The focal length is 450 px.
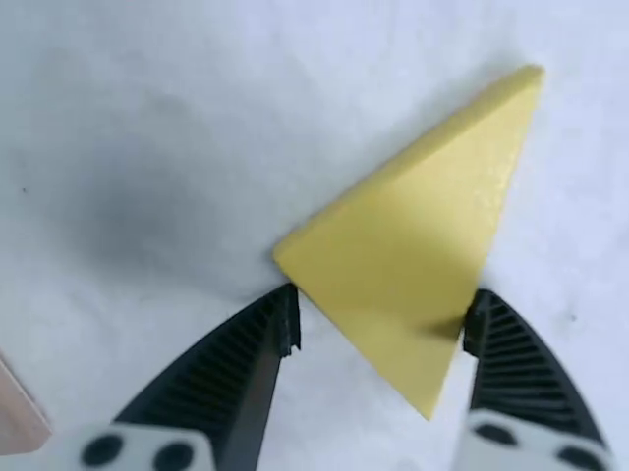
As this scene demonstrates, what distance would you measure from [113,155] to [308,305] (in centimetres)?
7.0

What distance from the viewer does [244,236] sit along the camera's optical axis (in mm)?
126

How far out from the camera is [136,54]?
4.07 inches

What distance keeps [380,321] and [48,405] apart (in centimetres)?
13.1

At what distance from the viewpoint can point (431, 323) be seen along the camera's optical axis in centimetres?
12.9

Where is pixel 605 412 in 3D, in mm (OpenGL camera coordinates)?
(104, -64, -155)

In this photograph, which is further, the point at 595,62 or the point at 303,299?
the point at 303,299

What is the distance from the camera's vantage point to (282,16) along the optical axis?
97 millimetres

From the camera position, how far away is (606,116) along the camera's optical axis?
10.5 centimetres

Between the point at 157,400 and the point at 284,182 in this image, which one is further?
the point at 284,182

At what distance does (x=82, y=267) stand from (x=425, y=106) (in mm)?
107

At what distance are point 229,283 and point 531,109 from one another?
92 mm

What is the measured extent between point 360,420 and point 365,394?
0.014 m

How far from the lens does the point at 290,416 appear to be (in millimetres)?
166

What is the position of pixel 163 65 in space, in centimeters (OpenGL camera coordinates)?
(-3.4, 3.8, -10.4)

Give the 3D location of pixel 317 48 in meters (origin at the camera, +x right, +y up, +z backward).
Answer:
(0.002, 0.040, -0.100)

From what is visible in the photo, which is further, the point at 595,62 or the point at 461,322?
the point at 461,322

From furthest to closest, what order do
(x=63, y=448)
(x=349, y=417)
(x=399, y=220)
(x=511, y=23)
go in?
(x=349, y=417), (x=399, y=220), (x=511, y=23), (x=63, y=448)

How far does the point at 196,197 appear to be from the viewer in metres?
0.121

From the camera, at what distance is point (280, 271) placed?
0.432 ft

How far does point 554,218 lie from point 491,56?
4.7 cm

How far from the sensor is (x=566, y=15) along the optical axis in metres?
0.094

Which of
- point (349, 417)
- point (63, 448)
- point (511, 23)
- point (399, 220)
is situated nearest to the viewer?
point (63, 448)
